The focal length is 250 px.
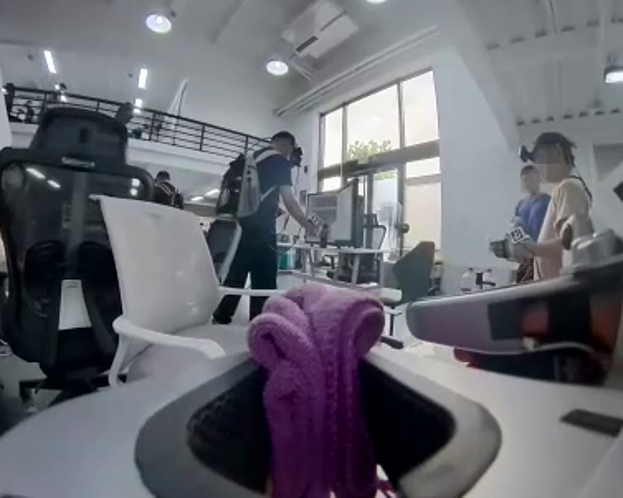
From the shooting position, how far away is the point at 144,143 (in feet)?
14.827

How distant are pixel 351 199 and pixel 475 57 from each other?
5.460 ft

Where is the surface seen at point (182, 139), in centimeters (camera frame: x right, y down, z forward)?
(-308.7, -257.8, 523.0)

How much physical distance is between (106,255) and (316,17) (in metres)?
5.478

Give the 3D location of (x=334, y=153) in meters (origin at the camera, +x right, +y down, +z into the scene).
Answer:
(0.602, -2.463, 6.115)

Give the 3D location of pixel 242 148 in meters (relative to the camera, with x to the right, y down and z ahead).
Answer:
(-1.817, -2.627, 6.071)

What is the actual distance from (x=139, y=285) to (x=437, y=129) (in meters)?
5.104

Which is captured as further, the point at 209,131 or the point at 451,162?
the point at 209,131

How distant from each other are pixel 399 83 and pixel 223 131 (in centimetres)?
438.0

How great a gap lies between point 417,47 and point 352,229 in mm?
4629

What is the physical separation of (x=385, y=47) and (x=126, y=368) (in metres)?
5.738

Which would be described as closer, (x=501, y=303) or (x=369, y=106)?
(x=501, y=303)

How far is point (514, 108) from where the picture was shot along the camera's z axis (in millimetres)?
2454

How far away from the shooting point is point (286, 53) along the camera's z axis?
5.103 meters

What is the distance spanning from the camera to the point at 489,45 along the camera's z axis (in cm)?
155.0

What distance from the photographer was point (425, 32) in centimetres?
327.0

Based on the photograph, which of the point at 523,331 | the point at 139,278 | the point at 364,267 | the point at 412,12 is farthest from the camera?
the point at 412,12

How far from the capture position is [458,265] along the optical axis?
12.430ft

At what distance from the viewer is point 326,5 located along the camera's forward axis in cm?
347.1

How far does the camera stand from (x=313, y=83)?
5.430 metres

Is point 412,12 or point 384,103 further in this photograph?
point 384,103

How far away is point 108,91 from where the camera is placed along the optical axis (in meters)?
3.997

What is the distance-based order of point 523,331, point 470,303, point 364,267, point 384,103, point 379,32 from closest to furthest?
1. point 523,331
2. point 470,303
3. point 364,267
4. point 379,32
5. point 384,103
